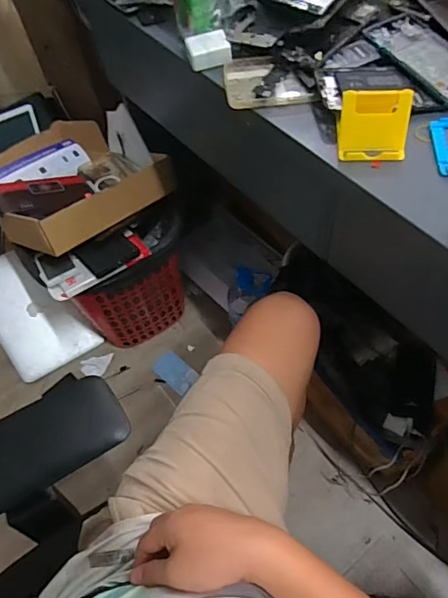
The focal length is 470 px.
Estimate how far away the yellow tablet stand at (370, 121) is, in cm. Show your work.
Opposite edges: (336, 126), (409, 126)
Physical span: about 7.7 cm
Apparent span = 409 - 336 = 73 px
Distance = focal length * physical span / apparent span = 470 * 7.7 / 73 = 49.6 cm
